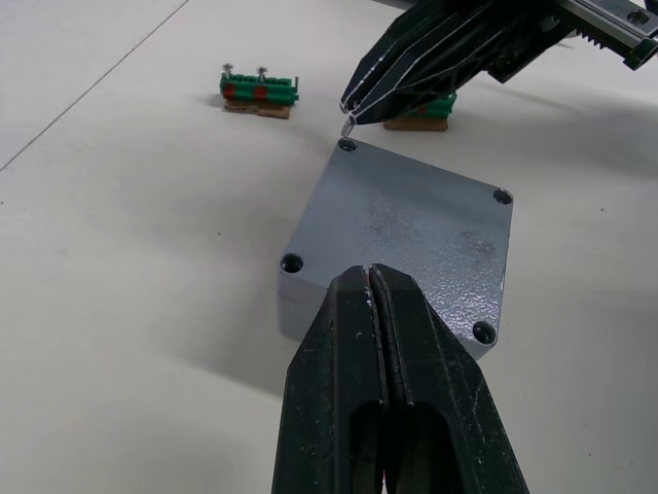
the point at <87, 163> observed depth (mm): 206
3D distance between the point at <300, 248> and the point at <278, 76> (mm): 176
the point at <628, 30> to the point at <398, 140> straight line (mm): 99
